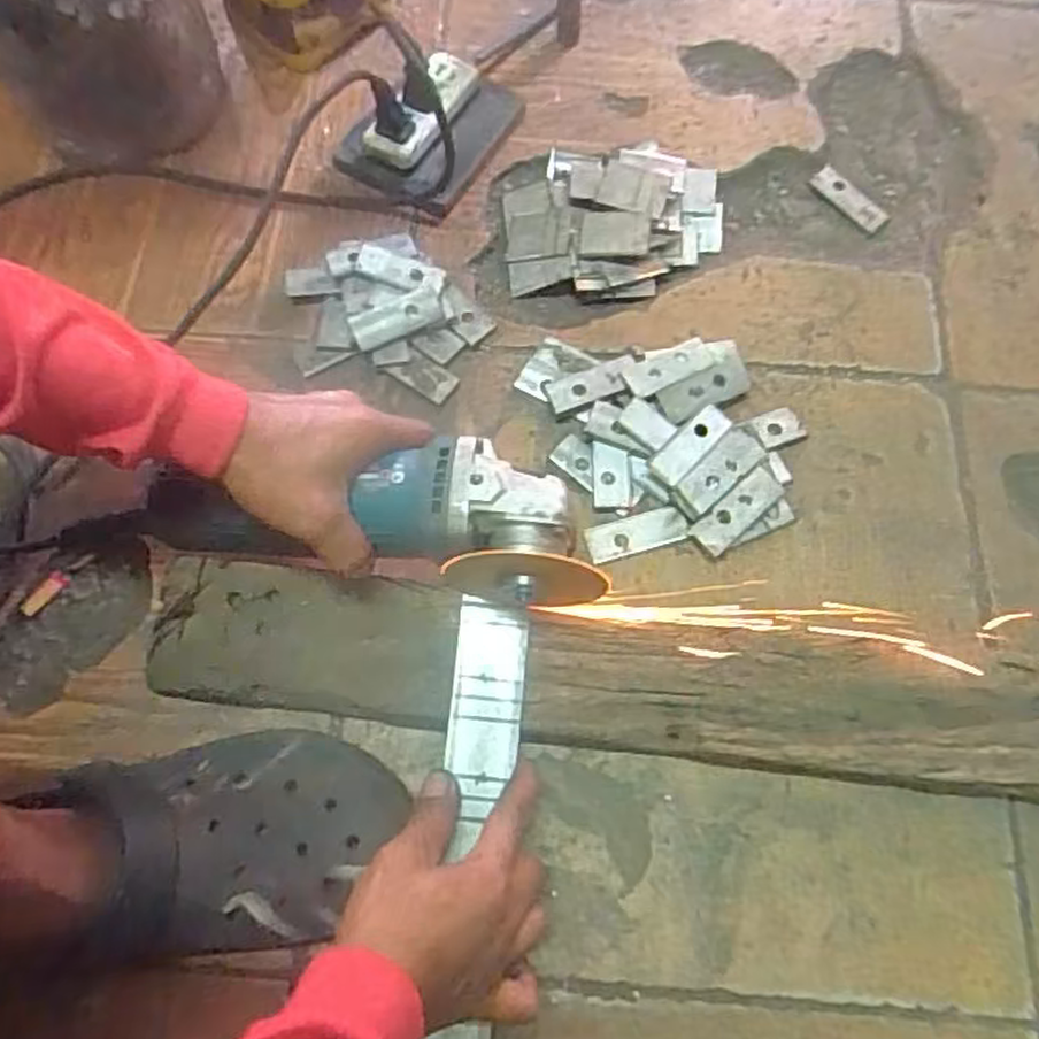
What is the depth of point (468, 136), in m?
0.63
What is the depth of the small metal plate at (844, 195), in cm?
66.0
